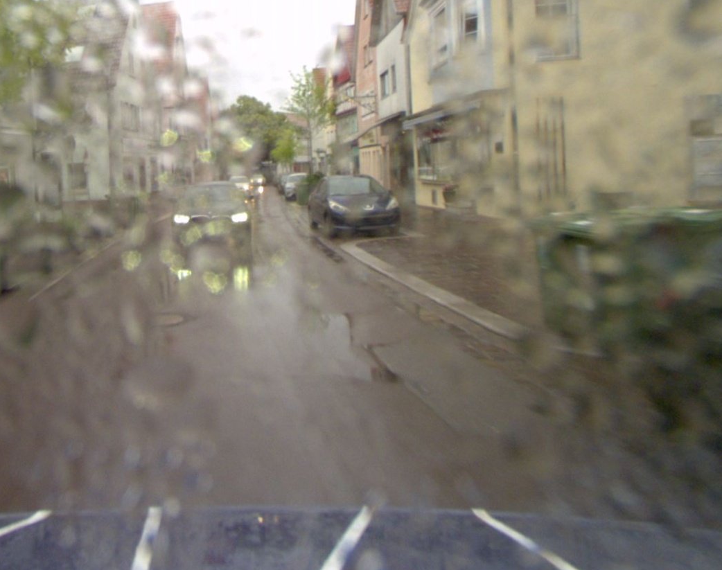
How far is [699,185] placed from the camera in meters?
17.4

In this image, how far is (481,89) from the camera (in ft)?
57.3

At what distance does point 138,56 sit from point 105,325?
28.7m

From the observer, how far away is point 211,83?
59.7 metres

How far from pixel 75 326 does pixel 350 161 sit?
137 ft

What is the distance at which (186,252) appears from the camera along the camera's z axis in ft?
47.8

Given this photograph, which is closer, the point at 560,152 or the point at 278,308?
the point at 278,308

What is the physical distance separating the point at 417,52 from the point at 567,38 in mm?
6271

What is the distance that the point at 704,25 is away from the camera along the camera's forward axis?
1697 cm

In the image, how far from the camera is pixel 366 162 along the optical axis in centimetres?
4088

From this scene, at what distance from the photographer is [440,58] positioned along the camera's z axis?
19.3m

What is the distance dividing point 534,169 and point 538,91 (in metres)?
1.84

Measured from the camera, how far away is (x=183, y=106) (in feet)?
148

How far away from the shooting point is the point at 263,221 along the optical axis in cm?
2278

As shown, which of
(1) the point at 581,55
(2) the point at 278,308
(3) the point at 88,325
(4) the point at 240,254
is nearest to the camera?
(3) the point at 88,325

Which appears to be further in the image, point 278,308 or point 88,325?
point 278,308

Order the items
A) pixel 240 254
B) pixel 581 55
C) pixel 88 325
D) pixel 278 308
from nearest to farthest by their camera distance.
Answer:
1. pixel 88 325
2. pixel 278 308
3. pixel 240 254
4. pixel 581 55

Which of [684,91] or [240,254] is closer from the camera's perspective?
[240,254]

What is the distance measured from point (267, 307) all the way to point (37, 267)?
12.4 ft

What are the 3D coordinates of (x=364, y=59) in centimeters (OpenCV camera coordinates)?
(8, -1353, 3880)

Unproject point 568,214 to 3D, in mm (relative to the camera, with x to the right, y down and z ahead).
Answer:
(4446, -1743, 16853)

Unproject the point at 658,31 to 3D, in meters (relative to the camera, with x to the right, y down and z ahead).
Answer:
(6.48, -5.94, 16.77)

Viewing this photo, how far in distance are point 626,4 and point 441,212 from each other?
8.38m
